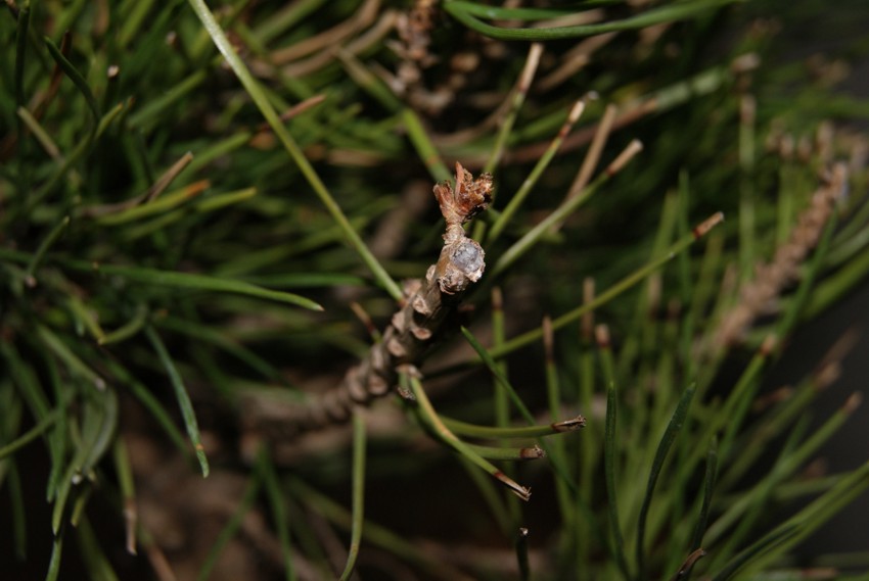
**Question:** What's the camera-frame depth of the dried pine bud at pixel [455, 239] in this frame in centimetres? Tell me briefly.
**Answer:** 14.0 cm from the camera.

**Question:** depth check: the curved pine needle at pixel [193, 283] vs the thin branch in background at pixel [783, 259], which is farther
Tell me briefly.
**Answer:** The thin branch in background, it's more distant.

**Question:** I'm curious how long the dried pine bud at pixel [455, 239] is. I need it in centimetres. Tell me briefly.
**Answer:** It measures roughly 1.3 cm.

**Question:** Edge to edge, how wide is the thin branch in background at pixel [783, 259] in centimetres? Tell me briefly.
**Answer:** I'd estimate 0.5 cm.

